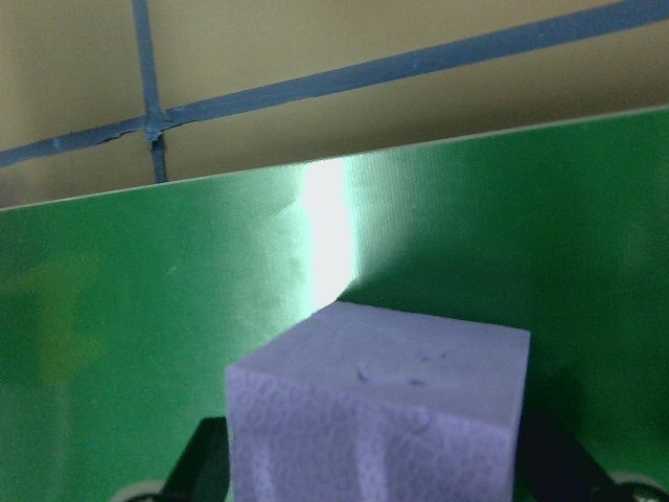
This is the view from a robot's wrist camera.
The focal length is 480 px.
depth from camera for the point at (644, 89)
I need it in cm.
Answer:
Its depth is about 17 cm.
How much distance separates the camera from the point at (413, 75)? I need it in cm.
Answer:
Close to 20 cm.
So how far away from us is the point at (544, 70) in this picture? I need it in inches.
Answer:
About 7 in.
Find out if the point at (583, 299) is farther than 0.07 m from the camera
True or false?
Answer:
true
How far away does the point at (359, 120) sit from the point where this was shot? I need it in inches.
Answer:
The camera is 8 in from the point at (359, 120).
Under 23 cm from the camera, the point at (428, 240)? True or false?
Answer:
true
